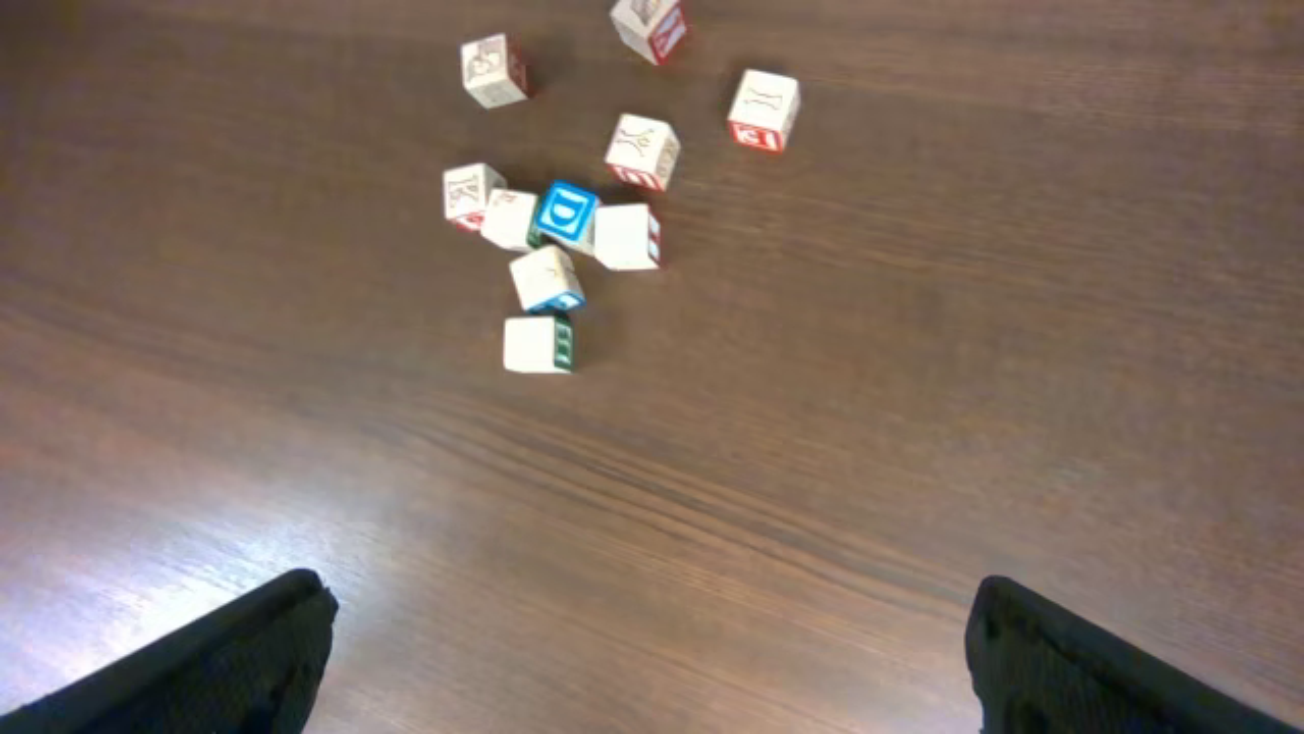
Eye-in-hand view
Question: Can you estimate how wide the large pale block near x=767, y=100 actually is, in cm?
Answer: roughly 3 centimeters

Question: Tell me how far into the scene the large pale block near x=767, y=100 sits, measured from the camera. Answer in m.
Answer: roughly 0.36 meters

